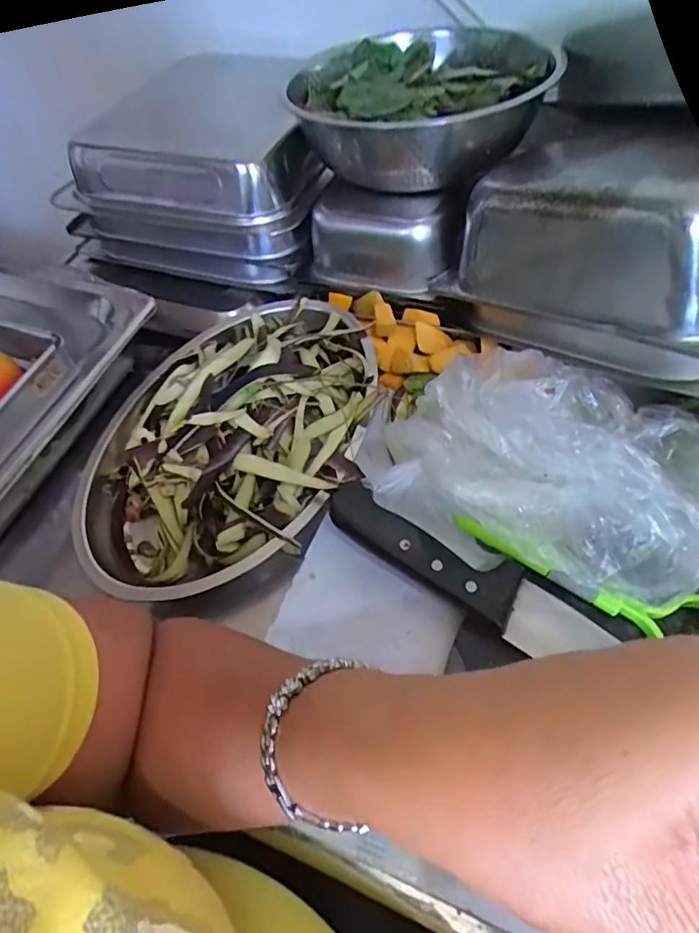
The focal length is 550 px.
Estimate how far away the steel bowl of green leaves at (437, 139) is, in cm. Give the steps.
Edge pixels: (288, 83), (557, 83)
Physical size ≈ 26.3 cm
Apparent size = 557 - 288 = 269 px
Distance from the camera = focal length * physical size / apparent size = 550 * 26.3 / 269 = 53.8 cm
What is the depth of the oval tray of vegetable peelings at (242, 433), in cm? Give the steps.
Edge pixels: (353, 315), (101, 590)
Physical size ≈ 29.4 cm
Apparent size = sqrt((353 - 101)^2 + (590 - 315)^2) = 373 px
Distance from the camera = focal length * physical size / apparent size = 550 * 29.4 / 373 = 43.4 cm
